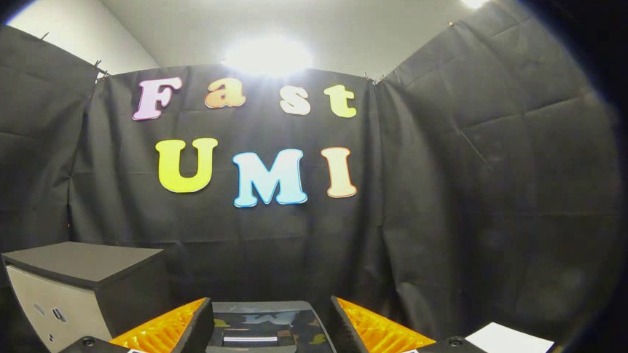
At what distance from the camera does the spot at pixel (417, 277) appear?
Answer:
Roughly 98.9cm.
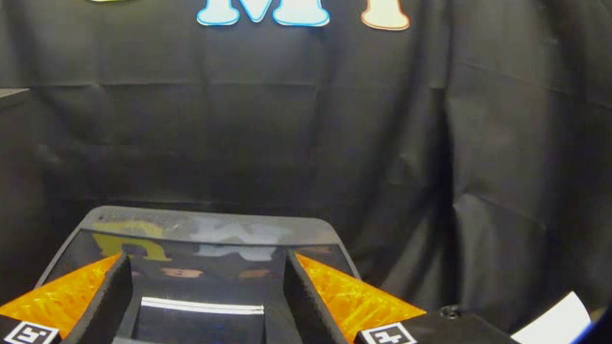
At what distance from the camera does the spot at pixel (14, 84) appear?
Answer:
Roughly 56.4cm.
